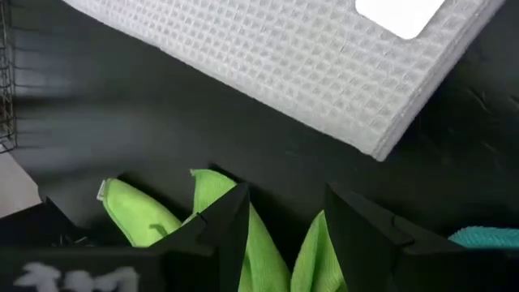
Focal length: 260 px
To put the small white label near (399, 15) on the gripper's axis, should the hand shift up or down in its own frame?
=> up
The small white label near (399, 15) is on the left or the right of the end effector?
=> right
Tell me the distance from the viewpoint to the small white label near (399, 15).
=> approx. 126 mm
